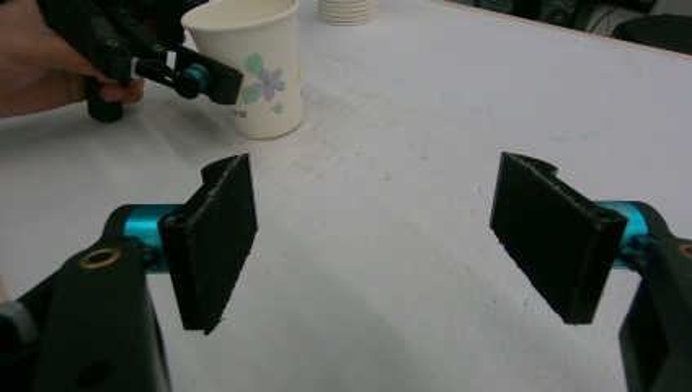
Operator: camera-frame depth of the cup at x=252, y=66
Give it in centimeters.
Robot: Approximately 21.8 cm
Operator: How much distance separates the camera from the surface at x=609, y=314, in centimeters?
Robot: Approximately 15.6 cm
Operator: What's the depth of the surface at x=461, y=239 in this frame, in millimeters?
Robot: Approximately 189 mm
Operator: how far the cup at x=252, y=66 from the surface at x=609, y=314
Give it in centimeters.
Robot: Approximately 22.8 cm
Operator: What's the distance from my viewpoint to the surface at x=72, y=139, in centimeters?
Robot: Approximately 27.0 cm
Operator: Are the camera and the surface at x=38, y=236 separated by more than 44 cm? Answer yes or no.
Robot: No
